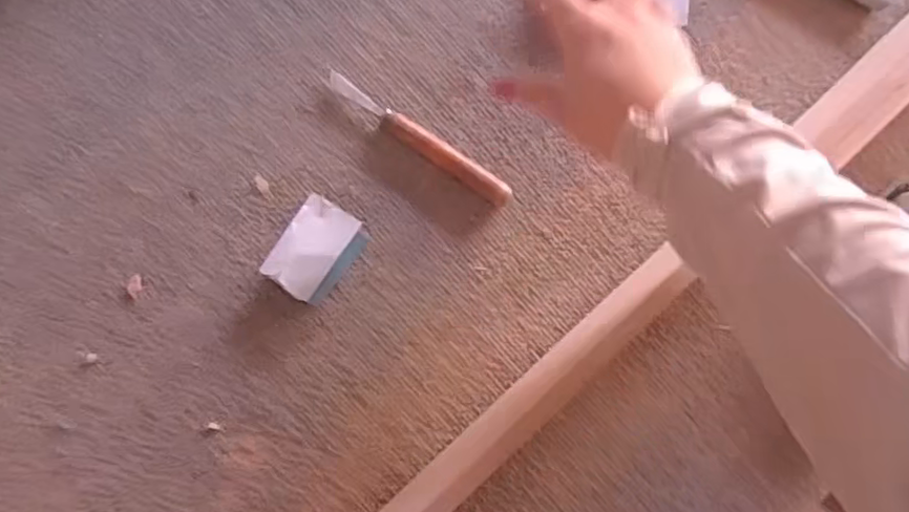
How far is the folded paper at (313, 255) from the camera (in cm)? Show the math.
Opposite edges: (344, 210), (287, 293)
Physical size ≈ 7.0 cm
Apparent size = √((344 - 287)² + (293 - 210)²) = 101 px
Focal length ≈ 650 px
Distance = focal length · physical size / apparent size = 650 · 7.0 / 101 = 45.0 cm
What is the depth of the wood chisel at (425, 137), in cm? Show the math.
Opposite edges: (328, 78), (510, 200)
Physical size ≈ 15.9 cm
Apparent size = √((510 - 328)² + (200 - 78)²) = 219 px
Distance = focal length · physical size / apparent size = 650 · 15.9 / 219 = 47.2 cm
